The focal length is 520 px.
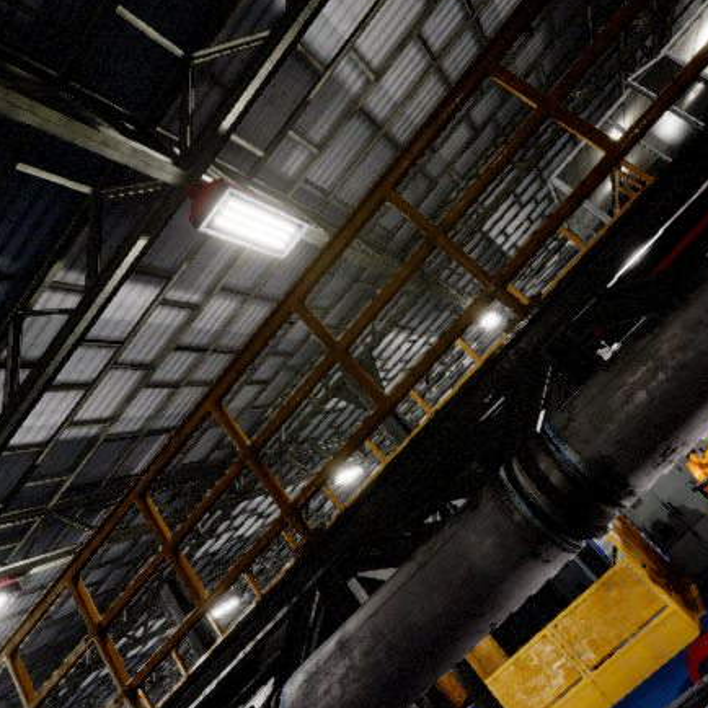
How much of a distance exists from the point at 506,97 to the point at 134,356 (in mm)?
8920

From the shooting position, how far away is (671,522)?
32.8 ft

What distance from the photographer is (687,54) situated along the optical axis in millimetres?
9851

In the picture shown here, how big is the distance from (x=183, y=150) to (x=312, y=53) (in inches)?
99.0

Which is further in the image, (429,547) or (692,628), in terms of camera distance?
(692,628)

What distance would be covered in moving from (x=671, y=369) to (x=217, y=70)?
606cm

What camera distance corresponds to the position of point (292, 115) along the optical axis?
23.8 feet

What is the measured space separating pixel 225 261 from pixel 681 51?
974 centimetres

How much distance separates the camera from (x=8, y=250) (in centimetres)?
620

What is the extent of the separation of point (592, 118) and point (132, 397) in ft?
46.7

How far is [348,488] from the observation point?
95.5ft

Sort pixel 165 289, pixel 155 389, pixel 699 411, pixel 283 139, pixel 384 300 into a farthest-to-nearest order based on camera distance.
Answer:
pixel 155 389 → pixel 165 289 → pixel 283 139 → pixel 384 300 → pixel 699 411

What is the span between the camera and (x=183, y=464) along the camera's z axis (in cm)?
1342

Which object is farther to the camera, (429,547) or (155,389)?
(155,389)

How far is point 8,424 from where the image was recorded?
6.64 m

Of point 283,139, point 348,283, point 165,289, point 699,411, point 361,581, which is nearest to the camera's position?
point 699,411

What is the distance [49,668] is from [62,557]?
1031cm

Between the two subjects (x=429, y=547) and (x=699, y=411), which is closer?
(x=699, y=411)

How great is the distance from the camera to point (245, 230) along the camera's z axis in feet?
20.3

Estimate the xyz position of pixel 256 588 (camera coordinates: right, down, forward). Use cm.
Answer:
(-147, 355, 854)

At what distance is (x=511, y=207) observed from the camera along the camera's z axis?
596 inches

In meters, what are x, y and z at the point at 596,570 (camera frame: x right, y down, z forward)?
(7.05, 6.17, 15.36)

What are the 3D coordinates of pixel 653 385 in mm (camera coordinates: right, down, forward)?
(1233, 123, 2096)
